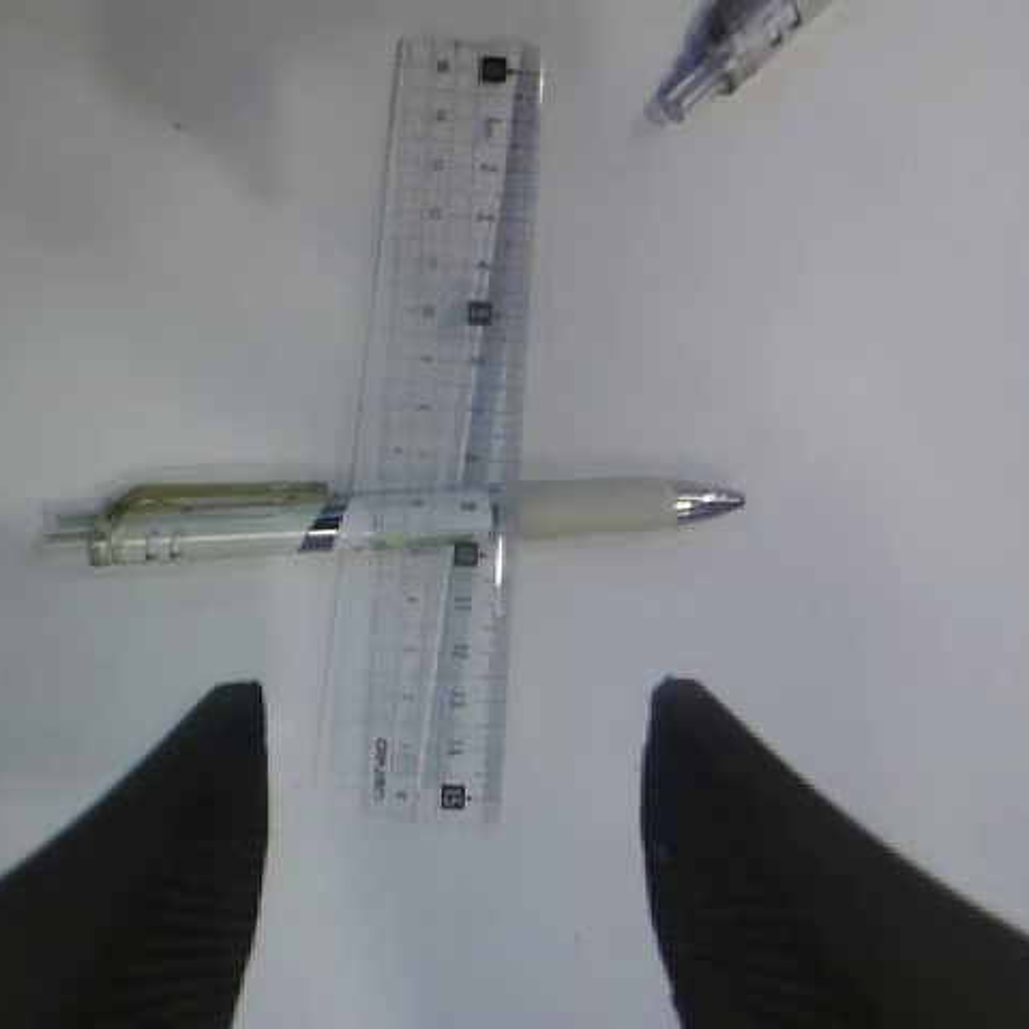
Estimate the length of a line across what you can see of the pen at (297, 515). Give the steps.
Actual size ≈ 14.5 cm
Edge pixels: (60, 528), (736, 492)
Size in the image = √((736 - 60)² + (528 - 492)²) = 677 px
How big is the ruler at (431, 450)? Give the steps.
Actual size ≈ 16.7 cm
Edge pixels: (409, 820), (457, 41)
Size in the image = √((457 - 409)² + (820 - 41)²) = 780 px
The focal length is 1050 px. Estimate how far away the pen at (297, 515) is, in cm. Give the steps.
Distance = focal length · actual size / size in the image = 1050 · 14.5 / 677 = 22.5 cm
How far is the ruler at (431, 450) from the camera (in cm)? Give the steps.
Distance = focal length · actual size / size in the image = 1050 · 16.7 / 780 = 22.5 cm
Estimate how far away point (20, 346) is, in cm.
21.7
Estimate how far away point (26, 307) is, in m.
0.216
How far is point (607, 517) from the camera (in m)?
0.226
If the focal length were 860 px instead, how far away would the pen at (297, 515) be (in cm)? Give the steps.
Distance = focal length · actual size / size in the image = 860 · 14.5 / 677 = 18.4 cm
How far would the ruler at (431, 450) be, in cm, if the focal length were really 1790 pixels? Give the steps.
Distance = focal length · actual size / size in the image = 1790 · 16.7 / 780 = 38.3 cm
